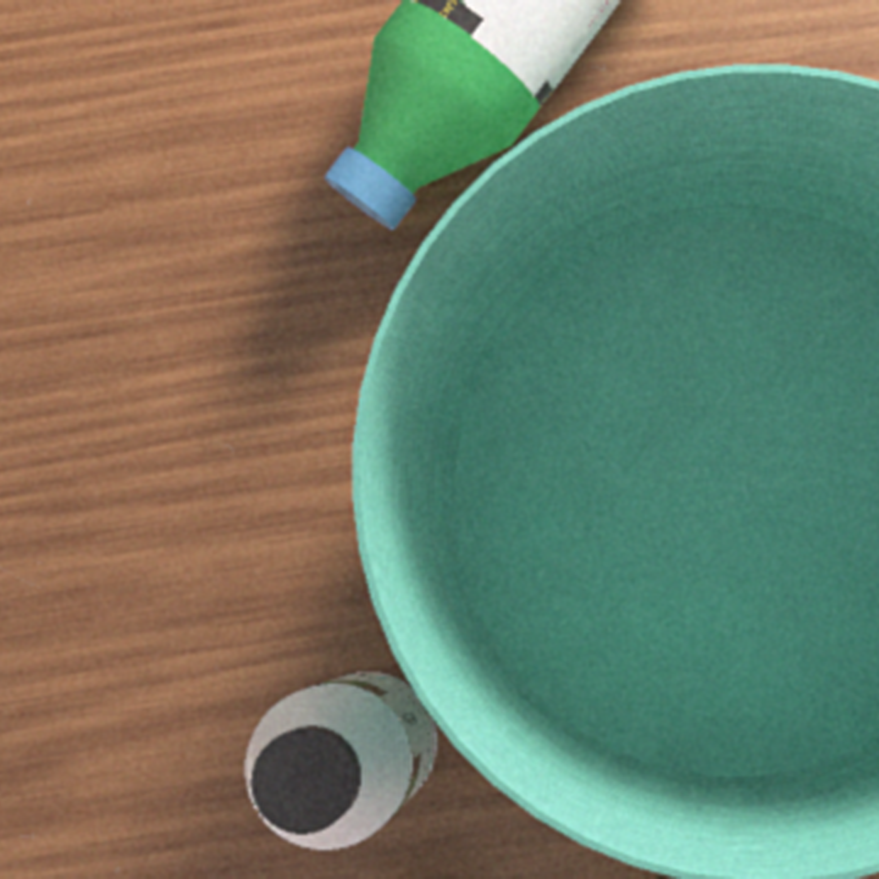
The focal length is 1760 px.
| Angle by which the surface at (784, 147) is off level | 86° |
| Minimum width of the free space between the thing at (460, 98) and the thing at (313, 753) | 15.6 centimeters |
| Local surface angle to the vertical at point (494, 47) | 67° |
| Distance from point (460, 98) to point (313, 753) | 22.6 centimeters |
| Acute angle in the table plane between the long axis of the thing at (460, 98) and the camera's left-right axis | 53° |
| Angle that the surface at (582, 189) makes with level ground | 85° |
